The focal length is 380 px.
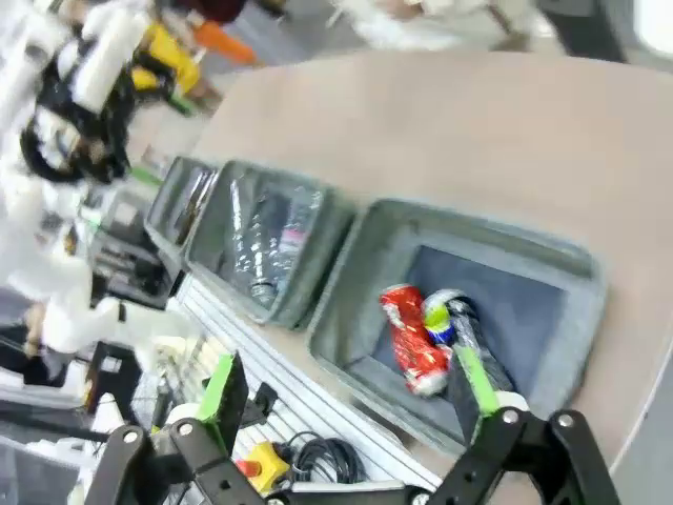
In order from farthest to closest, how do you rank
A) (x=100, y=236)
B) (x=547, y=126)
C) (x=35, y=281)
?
(x=100, y=236)
(x=35, y=281)
(x=547, y=126)

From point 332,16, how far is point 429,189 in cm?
296.0

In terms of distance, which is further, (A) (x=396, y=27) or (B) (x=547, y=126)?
(A) (x=396, y=27)

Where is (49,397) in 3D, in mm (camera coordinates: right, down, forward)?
(-2477, 1180, 2488)

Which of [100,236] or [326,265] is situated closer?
[326,265]

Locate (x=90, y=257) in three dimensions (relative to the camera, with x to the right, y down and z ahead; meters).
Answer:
(-1.506, -0.018, 2.008)

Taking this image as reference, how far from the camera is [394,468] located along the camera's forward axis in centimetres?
53.8

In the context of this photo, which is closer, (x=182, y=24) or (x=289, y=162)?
(x=289, y=162)

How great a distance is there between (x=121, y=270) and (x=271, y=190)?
199.6 cm

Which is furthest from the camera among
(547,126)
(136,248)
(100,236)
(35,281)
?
(136,248)

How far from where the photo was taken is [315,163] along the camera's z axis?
2.262 ft

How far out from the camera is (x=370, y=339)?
1.595 ft

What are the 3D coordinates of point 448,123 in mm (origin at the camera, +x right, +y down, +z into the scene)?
(167, -205, 534)

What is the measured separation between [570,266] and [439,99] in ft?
1.167

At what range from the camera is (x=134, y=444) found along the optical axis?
3.17 inches

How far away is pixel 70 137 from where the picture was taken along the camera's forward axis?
27.8 centimetres

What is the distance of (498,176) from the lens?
1.497 feet

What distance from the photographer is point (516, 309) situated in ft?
1.253

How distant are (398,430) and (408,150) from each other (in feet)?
1.306

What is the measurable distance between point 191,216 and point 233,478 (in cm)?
92.7

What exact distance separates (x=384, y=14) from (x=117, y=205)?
207.3 cm

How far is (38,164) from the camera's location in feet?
0.868

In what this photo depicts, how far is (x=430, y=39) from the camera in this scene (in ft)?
2.155
